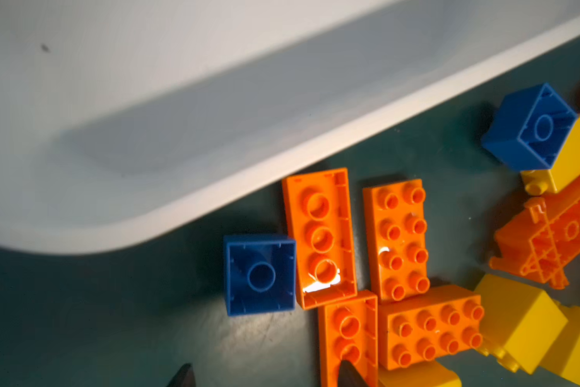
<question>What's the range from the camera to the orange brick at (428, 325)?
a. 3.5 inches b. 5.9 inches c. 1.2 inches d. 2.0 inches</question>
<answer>b. 5.9 inches</answer>
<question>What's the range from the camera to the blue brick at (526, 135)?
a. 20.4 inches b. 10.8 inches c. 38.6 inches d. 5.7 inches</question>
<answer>d. 5.7 inches</answer>
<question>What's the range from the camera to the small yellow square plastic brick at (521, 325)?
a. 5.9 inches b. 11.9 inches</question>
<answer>a. 5.9 inches</answer>
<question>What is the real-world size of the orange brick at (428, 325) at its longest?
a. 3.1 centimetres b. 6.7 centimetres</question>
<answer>b. 6.7 centimetres</answer>
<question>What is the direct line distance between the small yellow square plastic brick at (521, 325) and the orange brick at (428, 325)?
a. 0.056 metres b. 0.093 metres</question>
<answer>a. 0.056 metres</answer>
